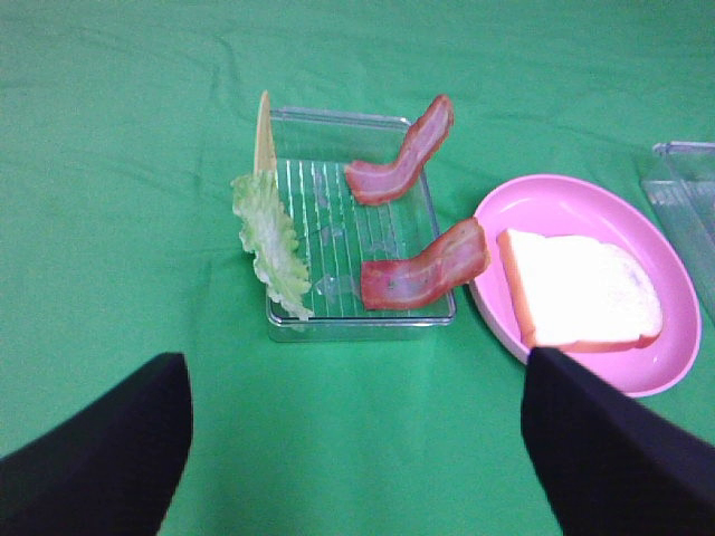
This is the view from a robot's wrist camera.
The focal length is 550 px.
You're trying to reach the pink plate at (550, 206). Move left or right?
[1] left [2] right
[2] right
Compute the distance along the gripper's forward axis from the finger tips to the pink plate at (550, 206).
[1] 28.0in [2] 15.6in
[2] 15.6in
